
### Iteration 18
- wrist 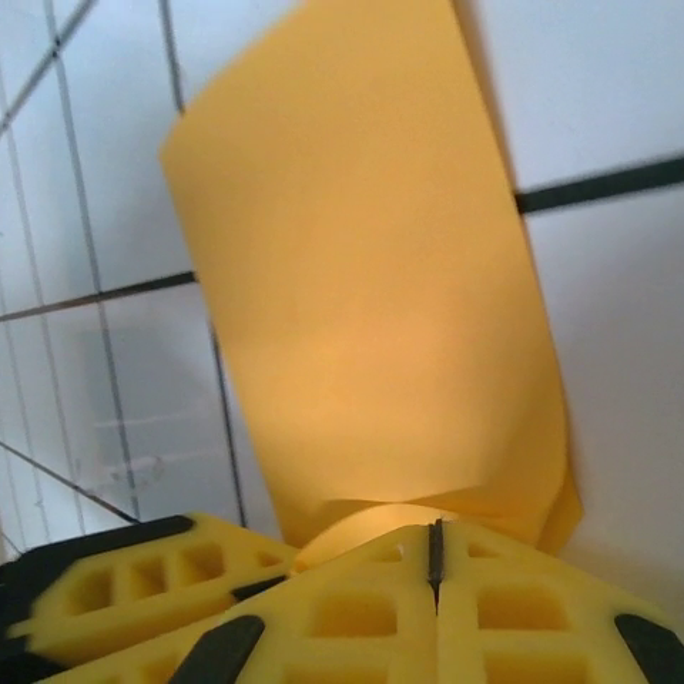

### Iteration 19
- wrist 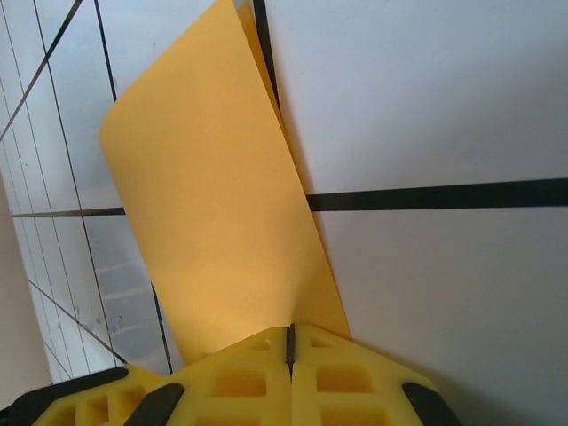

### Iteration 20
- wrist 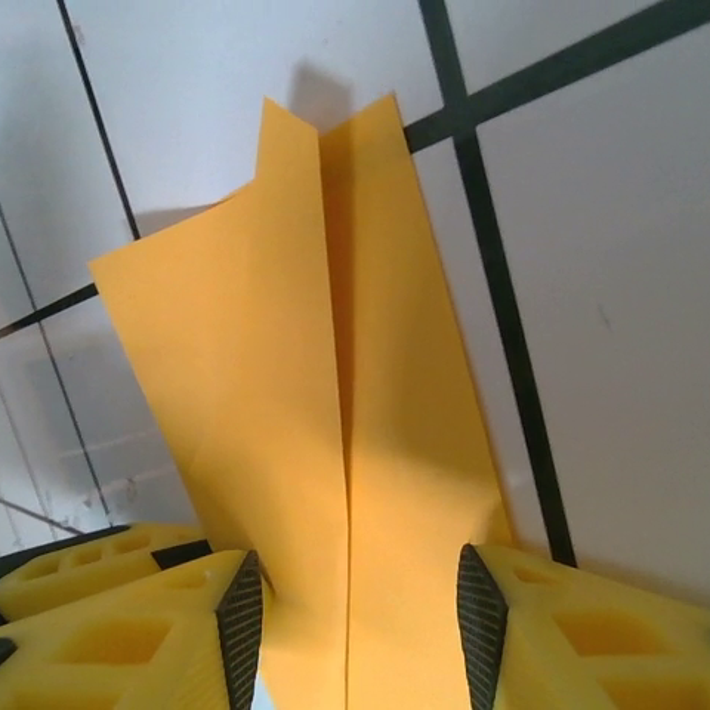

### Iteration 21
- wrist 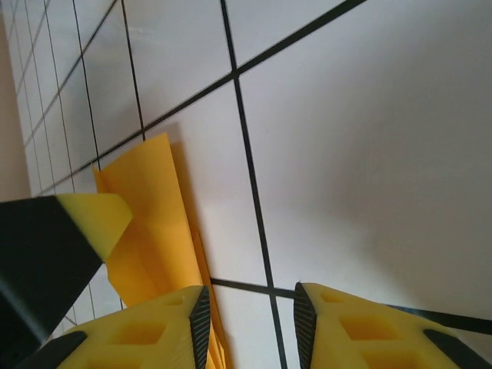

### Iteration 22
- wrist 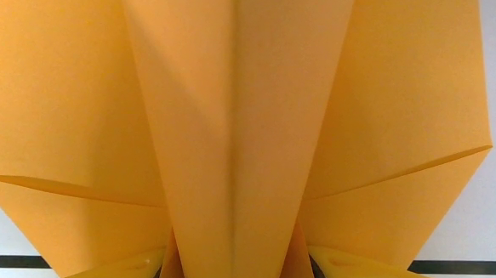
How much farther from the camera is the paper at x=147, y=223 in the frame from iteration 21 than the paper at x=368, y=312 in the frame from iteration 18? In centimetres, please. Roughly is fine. 8 cm
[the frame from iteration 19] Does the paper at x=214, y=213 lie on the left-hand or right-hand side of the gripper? left
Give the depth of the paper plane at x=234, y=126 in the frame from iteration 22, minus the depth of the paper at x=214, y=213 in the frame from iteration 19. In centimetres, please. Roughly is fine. -5 cm
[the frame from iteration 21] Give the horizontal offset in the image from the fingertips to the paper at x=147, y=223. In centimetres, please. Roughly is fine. left 7 cm
